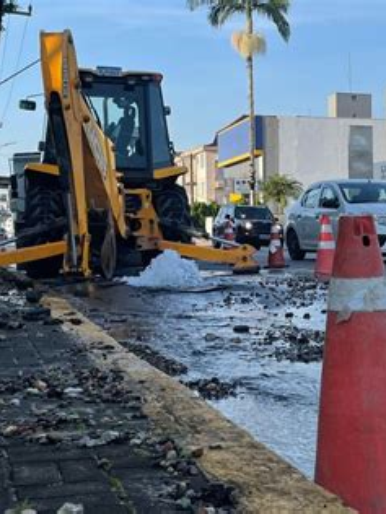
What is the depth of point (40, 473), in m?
3.051
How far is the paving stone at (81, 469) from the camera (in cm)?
308.4
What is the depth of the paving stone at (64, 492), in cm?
286.5
